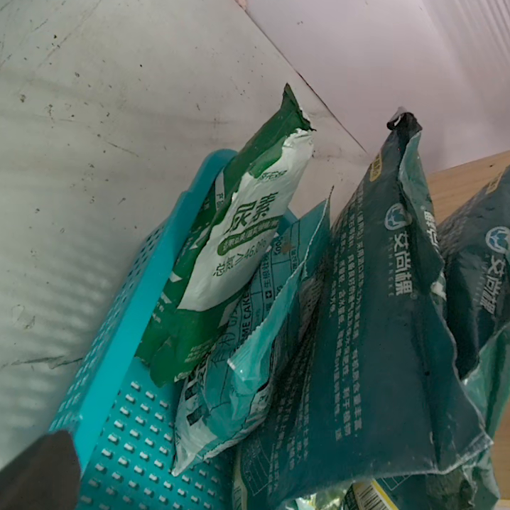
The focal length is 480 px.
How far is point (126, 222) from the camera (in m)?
0.394
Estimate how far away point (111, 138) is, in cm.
40.2
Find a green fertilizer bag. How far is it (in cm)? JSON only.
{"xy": [241, 211], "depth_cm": 28.0}
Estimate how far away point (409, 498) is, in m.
0.340
